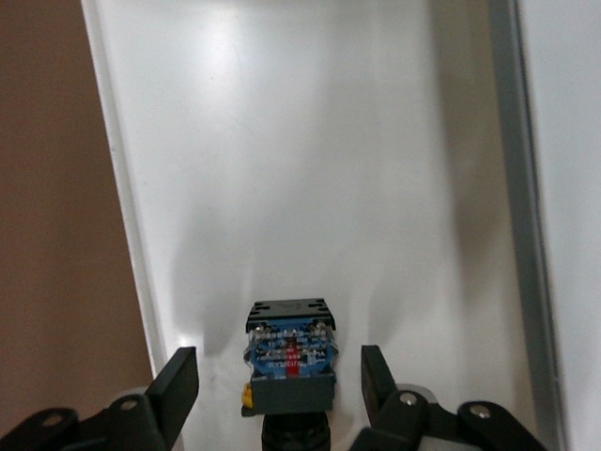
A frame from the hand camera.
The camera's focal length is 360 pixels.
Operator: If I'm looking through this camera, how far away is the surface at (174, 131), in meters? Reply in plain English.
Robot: The z-distance from the camera to the surface at (174, 131) is 0.165 meters.
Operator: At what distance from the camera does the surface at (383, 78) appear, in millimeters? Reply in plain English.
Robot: Looking through the camera, the surface at (383, 78) is about 165 millimeters away.
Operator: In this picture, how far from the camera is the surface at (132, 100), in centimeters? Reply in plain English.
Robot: In camera coordinates, the surface at (132, 100) has a depth of 16.3 centimeters.
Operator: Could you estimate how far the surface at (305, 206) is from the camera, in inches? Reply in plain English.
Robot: The surface at (305, 206) is at a depth of 6.7 inches.
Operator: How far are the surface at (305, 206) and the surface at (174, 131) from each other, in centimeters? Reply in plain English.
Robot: Measured in 3D, the distance from the surface at (305, 206) to the surface at (174, 131) is 6.9 centimeters.
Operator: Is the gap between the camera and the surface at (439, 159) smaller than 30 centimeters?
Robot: yes
